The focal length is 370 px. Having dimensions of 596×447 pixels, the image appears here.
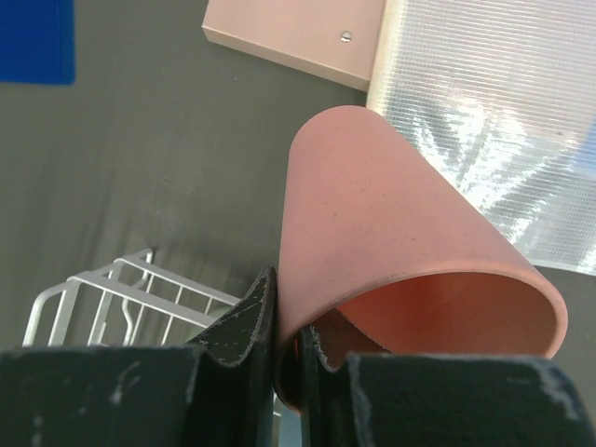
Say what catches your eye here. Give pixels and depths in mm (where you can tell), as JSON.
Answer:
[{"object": "rack", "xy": [102, 289]}, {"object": "salmon pink cup", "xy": [372, 233], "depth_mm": 98}]

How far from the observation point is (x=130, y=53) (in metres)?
0.314

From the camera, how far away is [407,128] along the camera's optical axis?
0.927ft

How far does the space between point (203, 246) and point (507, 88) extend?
28.2 centimetres

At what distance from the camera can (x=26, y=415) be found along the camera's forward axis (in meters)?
0.030

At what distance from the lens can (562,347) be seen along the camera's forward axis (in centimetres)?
32.3

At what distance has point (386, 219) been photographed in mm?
101

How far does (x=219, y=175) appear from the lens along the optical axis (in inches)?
12.78

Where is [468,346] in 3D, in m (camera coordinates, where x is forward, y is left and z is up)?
(0.129, -0.061, -0.043)

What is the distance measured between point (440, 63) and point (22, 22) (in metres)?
0.355

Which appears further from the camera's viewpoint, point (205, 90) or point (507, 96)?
point (205, 90)

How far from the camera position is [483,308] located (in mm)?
127

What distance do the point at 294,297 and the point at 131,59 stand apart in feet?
1.010

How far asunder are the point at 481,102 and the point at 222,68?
21.2cm

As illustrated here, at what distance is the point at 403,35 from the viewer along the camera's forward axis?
0.268m

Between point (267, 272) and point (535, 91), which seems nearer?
point (267, 272)

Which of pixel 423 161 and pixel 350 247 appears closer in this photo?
pixel 350 247

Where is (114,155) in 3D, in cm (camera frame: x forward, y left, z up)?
(33.0, 16.7, 6.5)
